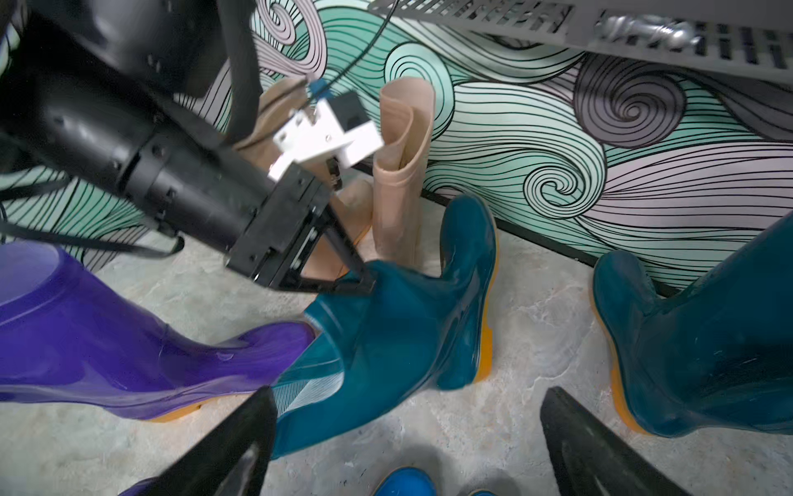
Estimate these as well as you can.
1. To center the beige boot @ (400, 178) on the gripper's axis, what sideways and vertical motion is required, in inches? Return JSON. Positive means left and up.
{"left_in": 0.2, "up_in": 0.6}
2. Does aligning the hand with the blue boot @ (703, 345) involve moving right? Return JSON.
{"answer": true}
3. What is the distance between the camera and the blue boot @ (703, 345), in inches? Return JSON.
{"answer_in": 10.0}
4. Depth reading at the beige boot @ (400, 178), in inches? Return JSON.
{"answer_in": 11.8}
